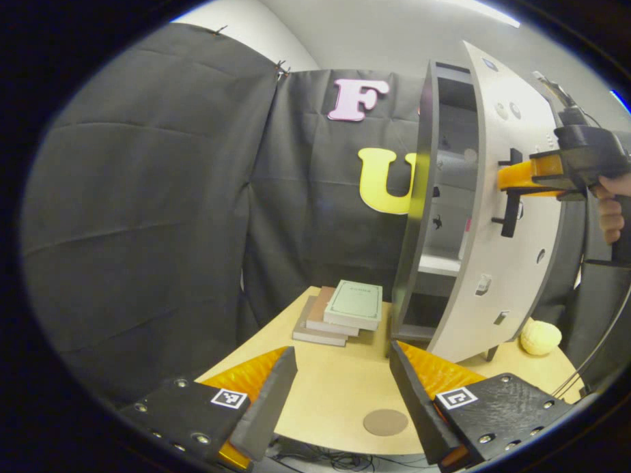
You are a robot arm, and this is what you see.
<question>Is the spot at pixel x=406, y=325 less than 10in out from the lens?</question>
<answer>No</answer>
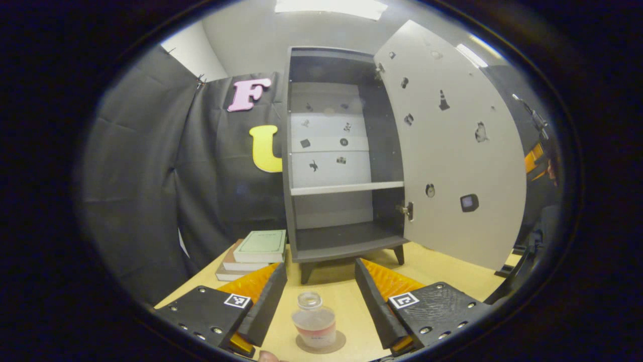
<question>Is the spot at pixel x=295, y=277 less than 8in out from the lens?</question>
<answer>No</answer>
